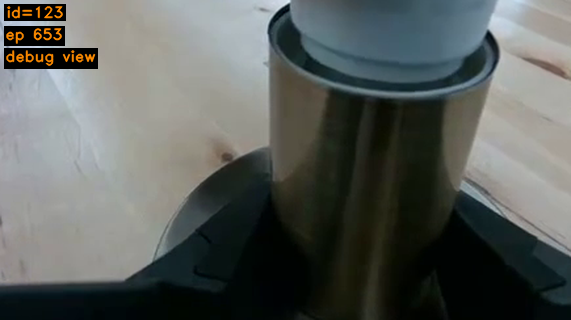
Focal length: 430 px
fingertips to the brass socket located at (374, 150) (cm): 5
